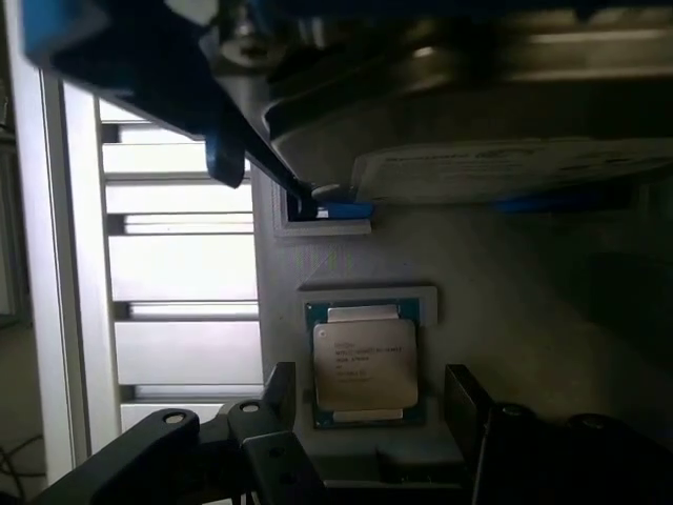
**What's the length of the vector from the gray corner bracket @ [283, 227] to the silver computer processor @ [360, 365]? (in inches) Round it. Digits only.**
3

